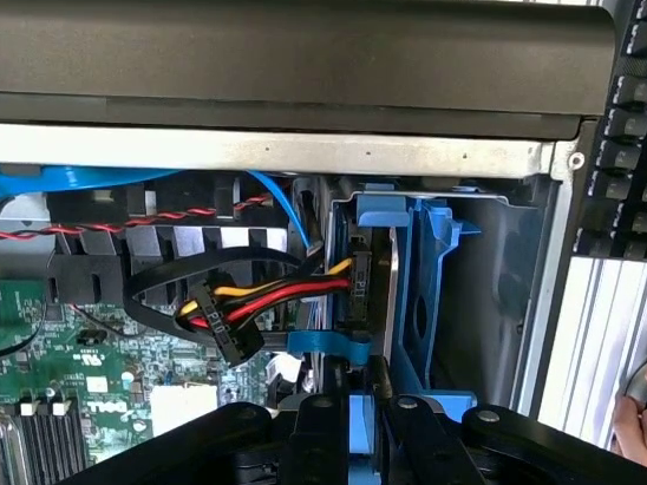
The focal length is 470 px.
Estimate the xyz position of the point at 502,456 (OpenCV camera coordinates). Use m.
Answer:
(0.037, 0.044, 0.095)

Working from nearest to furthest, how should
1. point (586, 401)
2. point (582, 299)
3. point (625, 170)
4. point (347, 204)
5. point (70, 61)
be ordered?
point (70, 61), point (347, 204), point (625, 170), point (582, 299), point (586, 401)

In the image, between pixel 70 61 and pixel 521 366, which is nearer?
pixel 70 61

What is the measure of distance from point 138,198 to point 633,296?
345mm

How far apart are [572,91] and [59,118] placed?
0.140 meters

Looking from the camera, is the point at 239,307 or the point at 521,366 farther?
the point at 521,366

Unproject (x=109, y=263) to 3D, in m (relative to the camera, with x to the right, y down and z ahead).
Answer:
(-0.098, 0.010, 0.211)

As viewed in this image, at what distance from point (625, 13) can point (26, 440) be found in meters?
0.472

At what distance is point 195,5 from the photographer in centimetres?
11.9

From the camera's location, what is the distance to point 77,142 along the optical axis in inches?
4.93

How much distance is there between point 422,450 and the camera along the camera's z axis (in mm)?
85

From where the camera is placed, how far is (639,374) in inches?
13.84

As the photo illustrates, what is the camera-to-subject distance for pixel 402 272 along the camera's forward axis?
0.645 feet

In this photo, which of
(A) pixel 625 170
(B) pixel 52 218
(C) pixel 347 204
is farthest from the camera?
(A) pixel 625 170

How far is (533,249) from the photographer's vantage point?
0.513 ft

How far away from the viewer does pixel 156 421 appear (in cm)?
32.0

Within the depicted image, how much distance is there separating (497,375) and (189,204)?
0.142 metres

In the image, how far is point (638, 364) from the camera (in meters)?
0.357

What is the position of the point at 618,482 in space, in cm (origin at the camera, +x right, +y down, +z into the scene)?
(5.0, 4.0, 7.8)

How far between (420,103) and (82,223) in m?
0.148

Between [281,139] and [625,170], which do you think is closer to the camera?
[281,139]

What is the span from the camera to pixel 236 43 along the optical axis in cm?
11.9

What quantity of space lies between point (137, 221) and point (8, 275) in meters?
0.183
